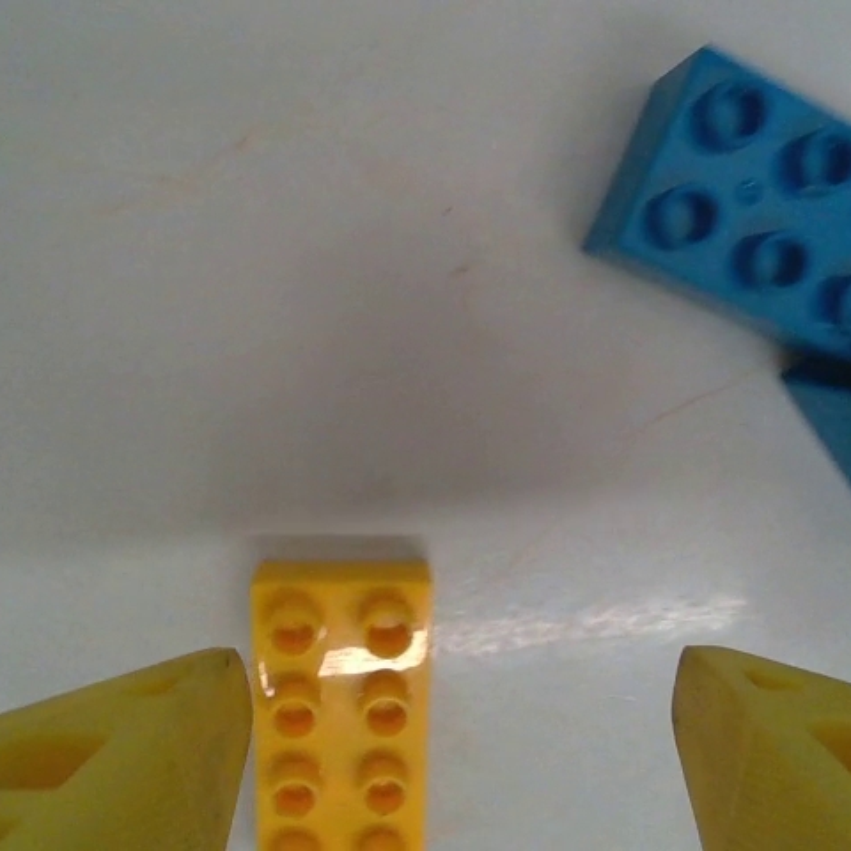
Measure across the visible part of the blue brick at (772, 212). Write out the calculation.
Real span ≈ 3.1 cm
Edges: (731, 307), (818, 107)
Span in pixels = √((818 − 731)² + (307 − 107)²) = 218 px
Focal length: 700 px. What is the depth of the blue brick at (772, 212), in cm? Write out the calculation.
Depth = focal length × real span / span in pixels = 700 × 3.1 / 218 = 10.0 cm
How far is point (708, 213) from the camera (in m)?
0.10
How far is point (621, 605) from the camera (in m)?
0.14
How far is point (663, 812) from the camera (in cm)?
14.7
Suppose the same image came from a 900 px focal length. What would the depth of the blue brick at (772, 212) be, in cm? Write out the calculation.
Depth = focal length × real span / span in pixels = 900 × 3.1 / 218 = 12.8 cm
